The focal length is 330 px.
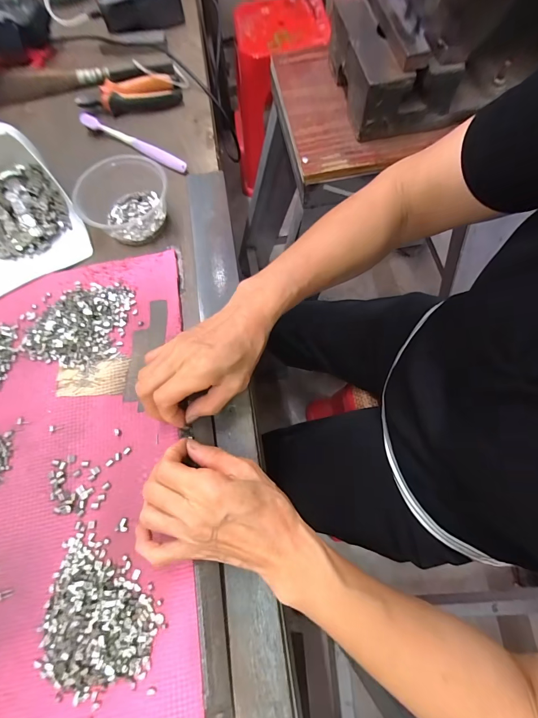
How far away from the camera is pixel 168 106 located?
19.61 inches

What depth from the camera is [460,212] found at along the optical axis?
304 millimetres

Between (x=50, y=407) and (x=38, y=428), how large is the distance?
0.022 meters

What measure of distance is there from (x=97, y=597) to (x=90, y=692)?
0.063 metres

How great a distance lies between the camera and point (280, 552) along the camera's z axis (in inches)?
9.42

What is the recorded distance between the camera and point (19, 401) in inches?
13.32

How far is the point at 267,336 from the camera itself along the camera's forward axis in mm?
295

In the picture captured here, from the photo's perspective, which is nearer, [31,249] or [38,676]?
[38,676]

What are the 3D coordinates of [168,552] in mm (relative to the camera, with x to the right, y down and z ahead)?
(-77, 147, 250)

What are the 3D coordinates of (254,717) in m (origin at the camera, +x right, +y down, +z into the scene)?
(-0.011, 0.274, 0.252)

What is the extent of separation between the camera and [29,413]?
0.334m

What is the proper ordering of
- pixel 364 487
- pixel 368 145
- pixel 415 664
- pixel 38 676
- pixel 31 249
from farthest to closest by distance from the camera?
pixel 364 487 → pixel 368 145 → pixel 31 249 → pixel 38 676 → pixel 415 664

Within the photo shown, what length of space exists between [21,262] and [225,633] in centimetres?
45.3

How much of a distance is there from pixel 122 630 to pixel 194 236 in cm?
39.6

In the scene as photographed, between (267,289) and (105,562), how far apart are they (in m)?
0.277

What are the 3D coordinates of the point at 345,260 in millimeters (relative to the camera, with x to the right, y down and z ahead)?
(74, -95, 320)

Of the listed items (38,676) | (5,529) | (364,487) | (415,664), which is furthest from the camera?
(364,487)

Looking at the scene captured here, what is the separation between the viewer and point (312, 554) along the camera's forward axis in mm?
238

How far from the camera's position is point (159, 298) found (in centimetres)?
37.3

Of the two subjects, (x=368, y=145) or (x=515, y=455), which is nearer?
(x=515, y=455)

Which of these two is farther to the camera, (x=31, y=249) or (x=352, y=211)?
(x=31, y=249)

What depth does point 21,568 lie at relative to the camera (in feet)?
0.944

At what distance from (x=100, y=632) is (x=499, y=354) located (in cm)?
38.0
